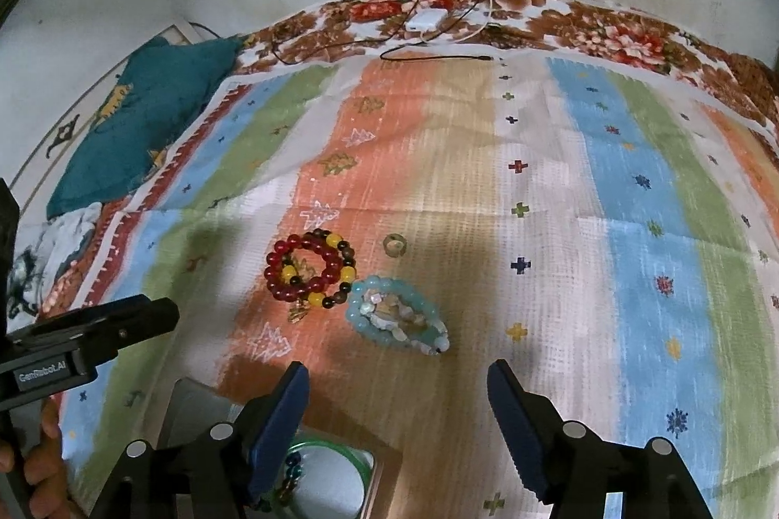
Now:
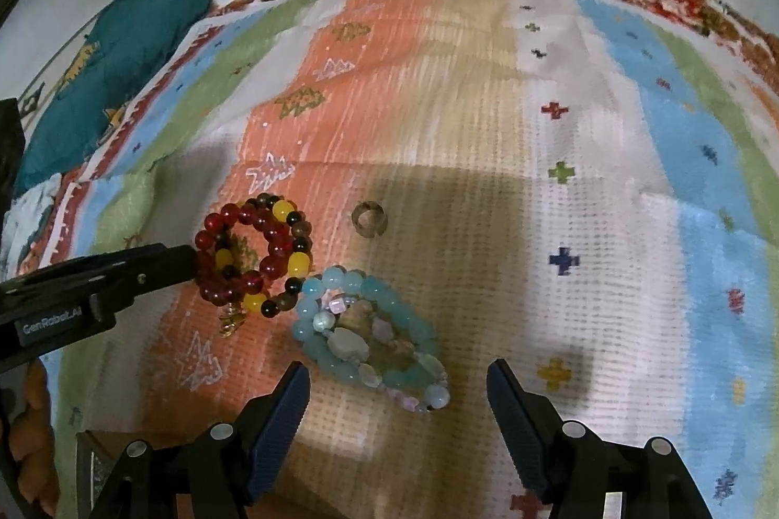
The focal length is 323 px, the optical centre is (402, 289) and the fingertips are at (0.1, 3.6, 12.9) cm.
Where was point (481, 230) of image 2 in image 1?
[466, 249]
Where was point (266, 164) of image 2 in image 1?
[315, 208]
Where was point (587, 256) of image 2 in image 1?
[535, 260]
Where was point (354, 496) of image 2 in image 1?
[389, 421]
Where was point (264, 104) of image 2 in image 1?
[309, 163]
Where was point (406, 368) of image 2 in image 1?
[422, 332]
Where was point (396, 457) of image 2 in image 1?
[418, 387]
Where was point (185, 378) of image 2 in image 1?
[258, 354]
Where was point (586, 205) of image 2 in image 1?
[535, 229]
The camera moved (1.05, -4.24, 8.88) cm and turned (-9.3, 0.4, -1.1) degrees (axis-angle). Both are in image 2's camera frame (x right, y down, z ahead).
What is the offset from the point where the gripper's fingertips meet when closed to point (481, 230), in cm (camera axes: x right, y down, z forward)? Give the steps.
In image 1: (466, 249)
Lens distortion: small
With the camera's turn undone = (466, 249) rotated by (9.3, -0.4, 1.1) degrees = (467, 196)
Disparity in y = 196 - 230 = -34 px
Pixels from centre = 196 - 289 = -93 px
Depth = (focal length * move down - pixels from centre * move ahead) / disparity = (323 * (-4.24) - (-93) * 8.88) / (-34) = (-1369.52 - (-825.84)) / (-34) = -543.68 / (-34) = 16.0 cm
Right of the camera ~ 4.0 cm
Down from the camera ~ -3.1 cm
From the fingertips = (right, down, depth) - fingertips = (4.0, -3.1, 16.0) - (0.1, 3.6, 12.9) = (3.9, -6.7, 3.1) cm
Would closing now pinch that exact spot? no
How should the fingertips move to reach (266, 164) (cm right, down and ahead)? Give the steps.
In image 1: (315, 208)
Lens distortion: too large to triangulate
Estimated depth ~ 20.5 cm
Right of the camera ~ -9.9 cm
Down from the camera ~ -9.1 cm
From the fingertips = (right, down, depth) - fingertips = (-9.9, -9.1, 20.5) - (0.1, 3.6, 12.9) = (-10.0, -12.7, 7.6) cm
Would closing now pinch that exact spot? no
